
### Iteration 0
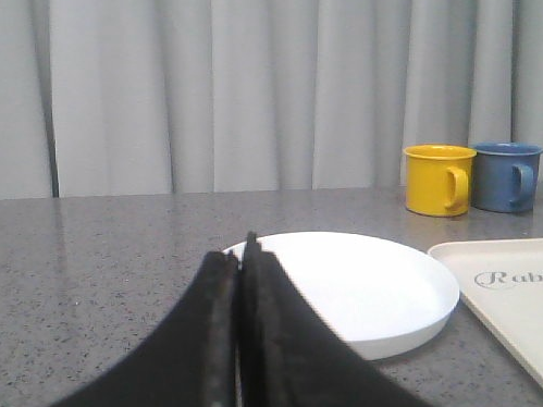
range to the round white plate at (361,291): 41.8 cm
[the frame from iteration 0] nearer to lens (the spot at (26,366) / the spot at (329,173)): The spot at (26,366)
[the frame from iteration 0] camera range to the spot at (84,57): 64.7 cm

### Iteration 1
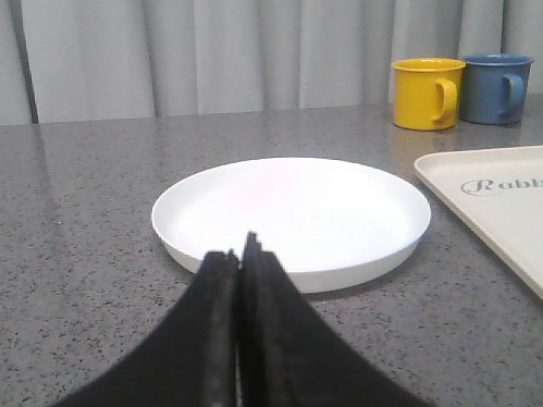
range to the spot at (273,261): 11.2 cm
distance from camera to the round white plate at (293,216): 39.3 cm
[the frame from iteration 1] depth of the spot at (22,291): 31.0 cm
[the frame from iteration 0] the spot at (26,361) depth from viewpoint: 33.1 cm
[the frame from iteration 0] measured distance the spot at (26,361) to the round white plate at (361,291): 23.8 cm
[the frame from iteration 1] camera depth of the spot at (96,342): 26.6 cm
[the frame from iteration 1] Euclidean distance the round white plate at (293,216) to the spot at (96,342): 17.3 cm
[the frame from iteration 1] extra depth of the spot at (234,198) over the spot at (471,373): 17.6 cm
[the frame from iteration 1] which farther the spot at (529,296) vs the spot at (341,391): The spot at (529,296)
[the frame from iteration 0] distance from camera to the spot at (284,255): 46.0 cm
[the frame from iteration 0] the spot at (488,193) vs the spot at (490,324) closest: The spot at (490,324)
